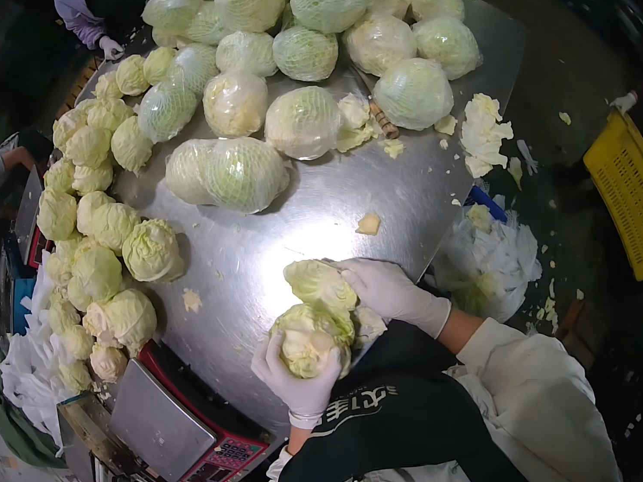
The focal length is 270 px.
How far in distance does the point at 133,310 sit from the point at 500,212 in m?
1.204

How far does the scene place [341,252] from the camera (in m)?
0.440

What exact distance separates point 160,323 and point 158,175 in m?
0.319

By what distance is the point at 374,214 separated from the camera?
0.426 meters

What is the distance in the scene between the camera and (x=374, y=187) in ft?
1.451

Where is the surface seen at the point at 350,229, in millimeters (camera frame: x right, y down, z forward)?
(49, -19, 443)

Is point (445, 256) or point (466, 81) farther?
point (445, 256)

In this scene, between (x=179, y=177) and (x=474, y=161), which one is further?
(x=474, y=161)

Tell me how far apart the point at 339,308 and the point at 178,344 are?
1.116ft

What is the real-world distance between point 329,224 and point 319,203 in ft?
0.131

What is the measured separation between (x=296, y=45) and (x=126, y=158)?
0.397 metres

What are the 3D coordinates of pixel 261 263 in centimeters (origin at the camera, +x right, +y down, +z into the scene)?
(-10.4, 3.9, 44.9)

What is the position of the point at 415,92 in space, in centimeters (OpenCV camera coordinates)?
(14.3, -22.2, 33.7)

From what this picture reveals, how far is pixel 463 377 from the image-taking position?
0.242 metres

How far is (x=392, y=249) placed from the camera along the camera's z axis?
0.431 metres

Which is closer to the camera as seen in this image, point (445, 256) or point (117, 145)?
point (117, 145)

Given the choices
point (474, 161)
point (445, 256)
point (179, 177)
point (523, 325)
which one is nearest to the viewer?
point (179, 177)

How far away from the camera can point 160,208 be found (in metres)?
0.485

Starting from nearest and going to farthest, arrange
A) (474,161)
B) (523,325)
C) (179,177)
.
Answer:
(179,177) < (474,161) < (523,325)

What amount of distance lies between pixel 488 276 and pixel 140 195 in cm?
108.6

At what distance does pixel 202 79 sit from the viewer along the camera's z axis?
42.3cm

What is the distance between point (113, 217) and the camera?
39.2cm

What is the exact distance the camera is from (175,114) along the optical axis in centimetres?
40.6
